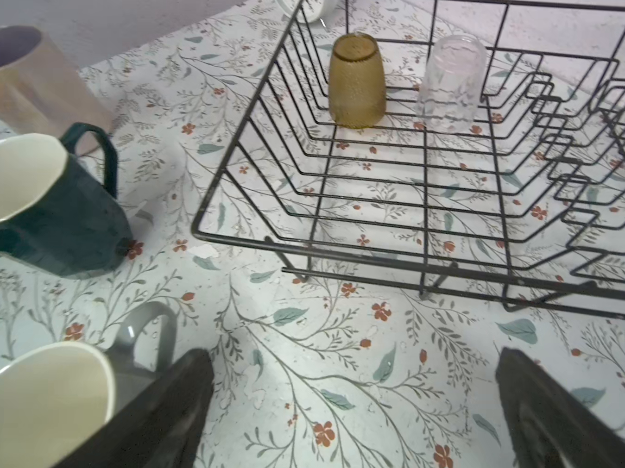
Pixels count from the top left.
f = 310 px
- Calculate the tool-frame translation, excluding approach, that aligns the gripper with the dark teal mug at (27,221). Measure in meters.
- Left by 0.232 m, then down by 0.027 m
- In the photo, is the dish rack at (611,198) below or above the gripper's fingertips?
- Above
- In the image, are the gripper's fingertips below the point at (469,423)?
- No
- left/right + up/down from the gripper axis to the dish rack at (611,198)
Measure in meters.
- Right by 0.286 m, then down by 0.075 m
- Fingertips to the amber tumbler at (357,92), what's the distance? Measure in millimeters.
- Around 295 mm
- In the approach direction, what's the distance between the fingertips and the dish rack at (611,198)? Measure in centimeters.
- Around 25.0 cm
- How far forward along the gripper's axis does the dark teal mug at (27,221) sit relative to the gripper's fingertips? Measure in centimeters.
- Around 12.2 cm
